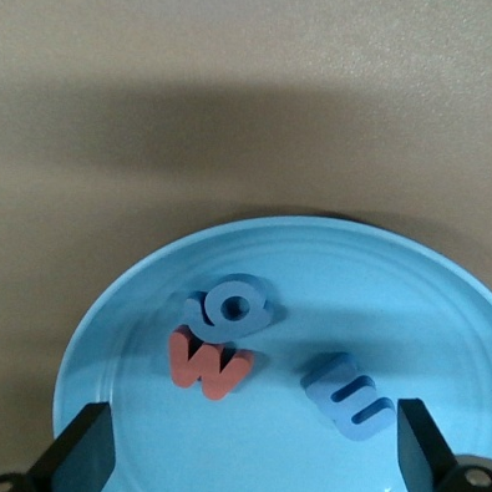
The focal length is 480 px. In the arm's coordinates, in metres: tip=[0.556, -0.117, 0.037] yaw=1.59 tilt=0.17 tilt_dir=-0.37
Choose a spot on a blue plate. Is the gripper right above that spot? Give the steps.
Blue plate: at (253, 458)
Spot straight below the gripper: (266, 350)
Error right in the image ~ -0.007 m
Error up in the image ~ -0.053 m
Image right, in the arm's axes = (cos(yaw), sin(yaw)) = (cos(1.59), sin(1.59)) = (-0.019, 1.000)
Image up, in the arm's axes = (-sin(yaw), cos(yaw)) = (-1.000, -0.019)
Move = error right * image right + error up * image up = -0.007 * (-0.019, 1.000) + (-0.053) * (-1.000, -0.019) = (0.053, -0.006) m
Goal = tip + move = (0.556, -0.117) + (0.053, -0.006) = (0.609, -0.123) m
Distance to move = sqrt(0.053**2 + (-0.006)**2) = 0.053 m
Lined up (within 0.02 m)? 0.053 >= 0.02, so no
